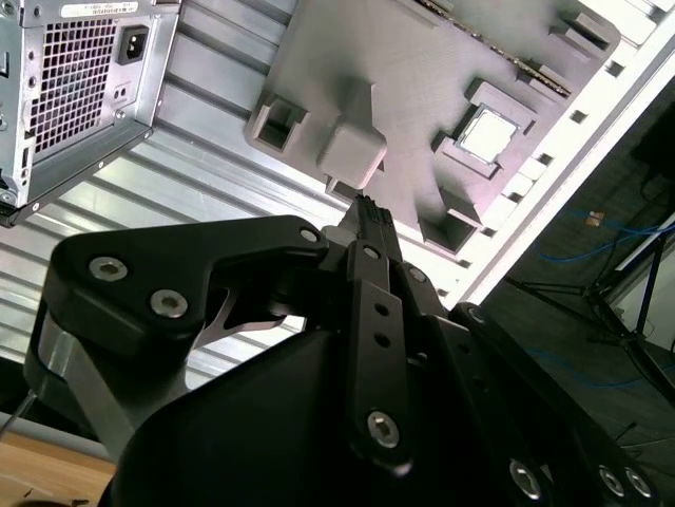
**Question:** For this image, determine the depth of the tray seen at (x=369, y=63). Answer in inches.
**Answer:** 12.4 in.

**Question:** Please report the distance between the lens and the surface at (x=543, y=75). Answer in inches.
**Answer:** 11.5 in.

**Question:** What's the depth of the surface at (x=216, y=411) in this frame? Answer in inches.
**Answer:** 2.4 in.

**Question:** what depth is the surface at (x=302, y=56) at
Answer in inches.
**Answer:** 12.4 in.

**Question:** Checking: how far is the surface at (x=219, y=413) from my camera right now? Answer in inches.
**Answer:** 2.4 in.

**Question:** what is distance of the surface at (x=593, y=468) to the camera
Answer in inches.
**Answer:** 3.1 in.

**Question:** How far is the surface at (x=543, y=75) to the tray seen at (x=369, y=63)? Answer in inches.
**Answer:** 4.9 in.

